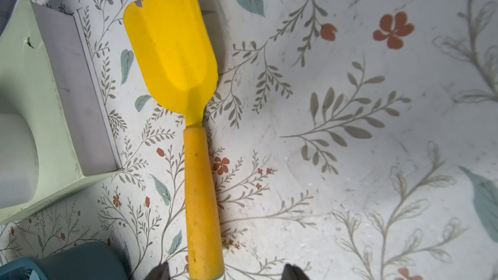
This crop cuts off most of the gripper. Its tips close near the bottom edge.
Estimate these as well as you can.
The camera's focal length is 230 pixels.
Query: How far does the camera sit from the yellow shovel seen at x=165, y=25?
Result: 172 millimetres.
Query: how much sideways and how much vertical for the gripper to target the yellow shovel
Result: 50 millimetres left, 89 millimetres up.
